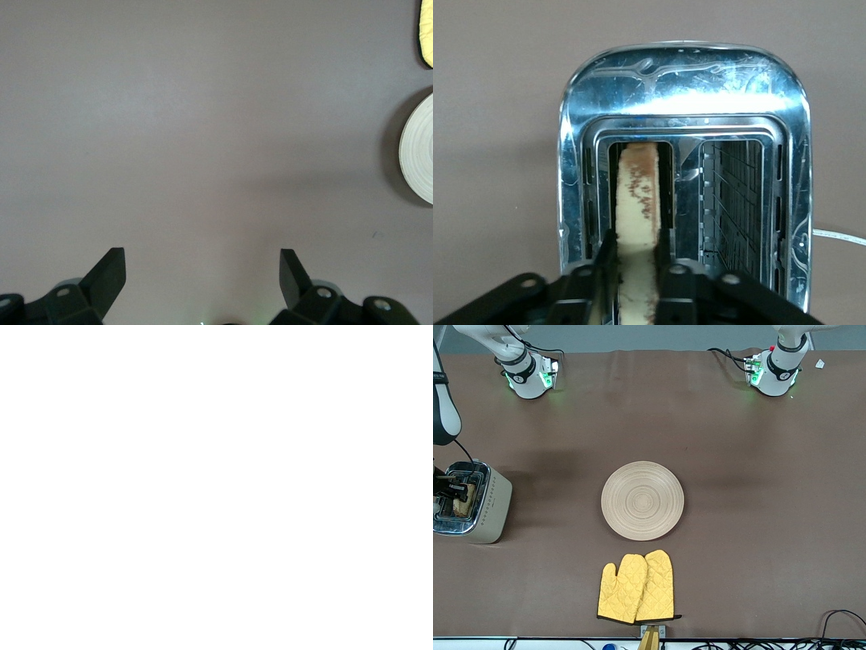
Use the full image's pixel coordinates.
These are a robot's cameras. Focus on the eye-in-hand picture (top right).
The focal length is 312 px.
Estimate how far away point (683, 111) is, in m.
0.17
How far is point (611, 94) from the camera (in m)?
0.17
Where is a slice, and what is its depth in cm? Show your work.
Position in the image: (636, 197)
Edges: (616, 233), (658, 233)
Apparent size = 658 - 616 = 42 px
Physical size ≈ 2.0 cm
Distance from the camera = focal length * physical size / apparent size = 312 * 2.0 / 42 = 14.9 cm
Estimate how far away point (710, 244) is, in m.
0.31
